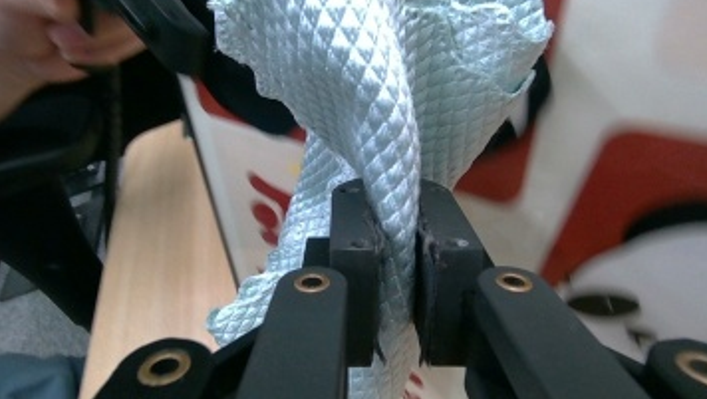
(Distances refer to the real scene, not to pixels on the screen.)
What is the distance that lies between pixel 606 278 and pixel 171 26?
0.524 ft

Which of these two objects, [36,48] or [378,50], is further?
[36,48]

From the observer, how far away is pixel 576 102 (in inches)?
3.92

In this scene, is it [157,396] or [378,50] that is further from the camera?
[378,50]

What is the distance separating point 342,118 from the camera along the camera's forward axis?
0.279 feet

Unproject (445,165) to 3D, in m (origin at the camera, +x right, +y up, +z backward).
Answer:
(0.021, 0.008, -0.096)

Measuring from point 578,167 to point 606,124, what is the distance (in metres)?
0.013

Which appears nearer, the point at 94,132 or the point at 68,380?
the point at 68,380

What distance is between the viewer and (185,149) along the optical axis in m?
0.428

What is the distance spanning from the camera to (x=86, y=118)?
1.102 ft

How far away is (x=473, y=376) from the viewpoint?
7.6 centimetres

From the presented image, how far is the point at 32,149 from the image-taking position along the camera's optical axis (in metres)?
0.312

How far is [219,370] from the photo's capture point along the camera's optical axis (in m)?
0.061

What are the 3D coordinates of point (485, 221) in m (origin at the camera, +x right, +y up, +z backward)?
(0.040, -0.007, -0.131)

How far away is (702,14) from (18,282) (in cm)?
165.1

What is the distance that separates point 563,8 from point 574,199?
48 mm

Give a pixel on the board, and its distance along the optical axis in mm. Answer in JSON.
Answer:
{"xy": [688, 183], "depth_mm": 96}

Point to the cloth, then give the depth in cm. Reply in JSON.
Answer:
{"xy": [380, 64], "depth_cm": 7.6}

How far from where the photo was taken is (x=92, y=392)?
0.282 m
